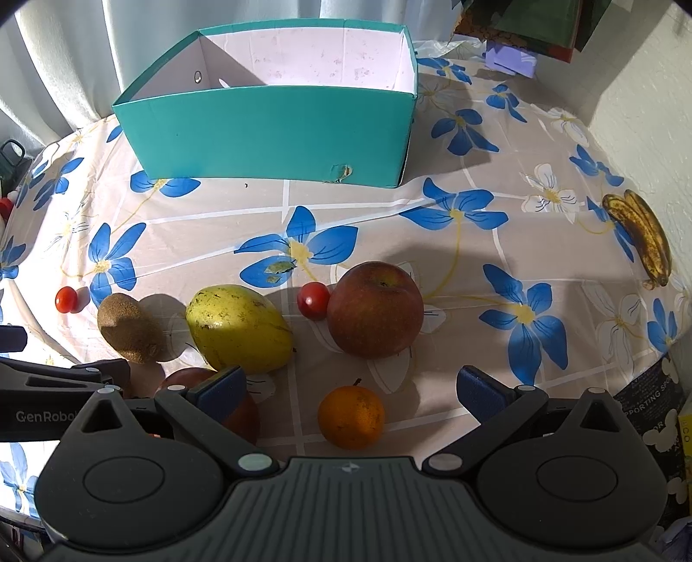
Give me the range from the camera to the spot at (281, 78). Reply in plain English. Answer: I'd say 35.6 cm.
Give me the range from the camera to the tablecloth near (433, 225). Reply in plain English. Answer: I'd say 26.4 cm.
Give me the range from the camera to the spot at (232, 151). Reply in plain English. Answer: I'd say 25.1 cm.
